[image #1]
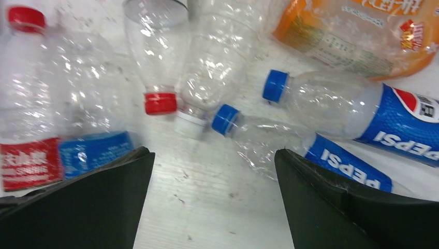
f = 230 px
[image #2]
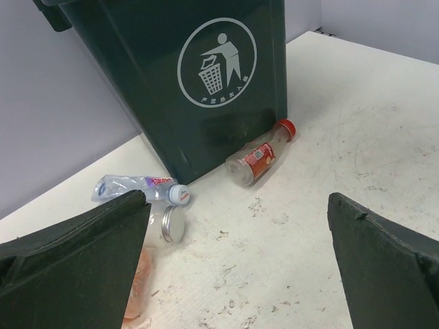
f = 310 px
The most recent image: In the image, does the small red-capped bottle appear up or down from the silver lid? up
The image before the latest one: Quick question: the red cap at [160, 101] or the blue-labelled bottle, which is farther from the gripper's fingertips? blue-labelled bottle
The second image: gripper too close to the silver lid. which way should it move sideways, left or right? right
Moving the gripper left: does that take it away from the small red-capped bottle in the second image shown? Yes
